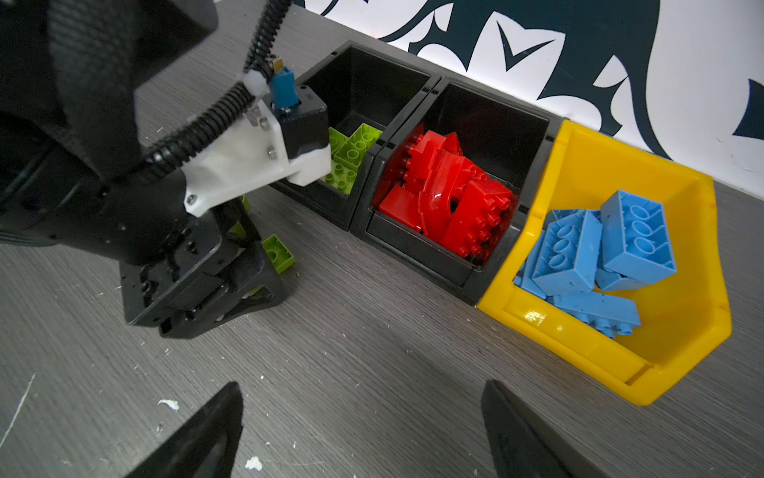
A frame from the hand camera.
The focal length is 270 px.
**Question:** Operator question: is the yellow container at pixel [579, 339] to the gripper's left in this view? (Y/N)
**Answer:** N.

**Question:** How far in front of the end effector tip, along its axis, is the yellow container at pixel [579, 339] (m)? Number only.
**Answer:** 0.07

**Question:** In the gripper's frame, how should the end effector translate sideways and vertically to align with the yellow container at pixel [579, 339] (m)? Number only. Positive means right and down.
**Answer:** 0.14, 0.05

